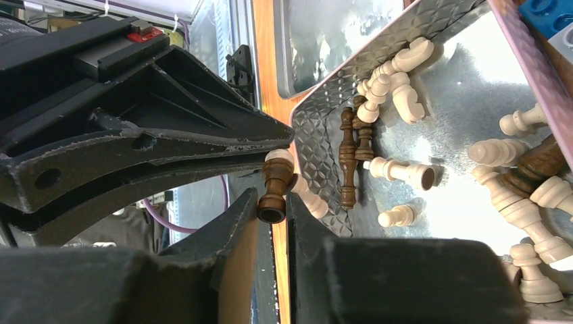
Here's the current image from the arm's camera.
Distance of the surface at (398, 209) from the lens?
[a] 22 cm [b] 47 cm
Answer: a
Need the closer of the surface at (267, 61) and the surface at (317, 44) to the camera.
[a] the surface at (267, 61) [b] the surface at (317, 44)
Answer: b
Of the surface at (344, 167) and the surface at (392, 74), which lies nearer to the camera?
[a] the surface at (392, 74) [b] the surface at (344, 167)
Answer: a
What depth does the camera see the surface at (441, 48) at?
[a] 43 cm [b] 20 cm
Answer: b
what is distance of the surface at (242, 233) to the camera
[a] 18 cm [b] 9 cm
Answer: b
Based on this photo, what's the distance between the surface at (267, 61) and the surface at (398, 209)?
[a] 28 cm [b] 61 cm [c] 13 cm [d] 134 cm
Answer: a
